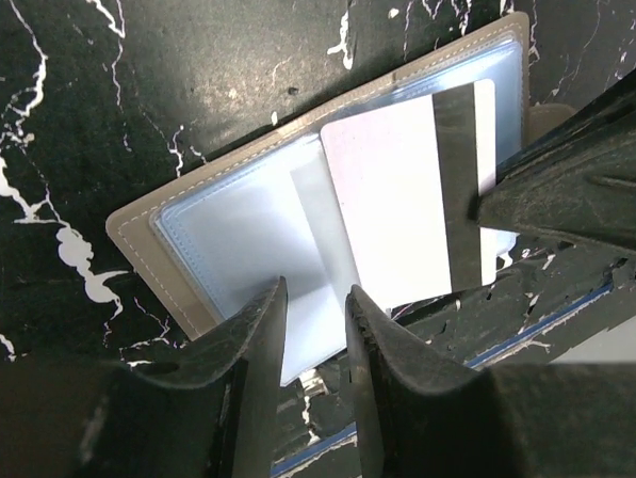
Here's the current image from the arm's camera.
**Question:** Say the depth of the white credit card seen at x=396, y=213. I need it in centimetres. Return JSON.
**Answer:** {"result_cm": 14.8}

**Question:** Say the depth of the card holder seen at x=221, y=235. I need it in centimetres. Return JSON.
**Answer:** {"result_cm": 13.3}

**Question:** Say the depth of the spot at x=142, y=257. I need it in centimetres. Return JSON.
**Answer:** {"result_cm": 12.7}

**Question:** Say the depth of the black marbled table seen at x=146, y=64. I need it in centimetres. Return JSON.
**Answer:** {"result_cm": 10.7}

**Question:** Say the depth of the spot at x=230, y=60. I need it in centimetres. Return JSON.
**Answer:** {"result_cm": 11.6}

**Question:** Say the depth of the spot at x=477, y=13. I need it in centimetres. Return JSON.
**Answer:** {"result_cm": 14.5}

**Question:** Is the spot at x=380, y=426 or the spot at x=530, y=273 the nearer one? Return JSON.
**Answer:** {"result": "spot at x=380, y=426"}

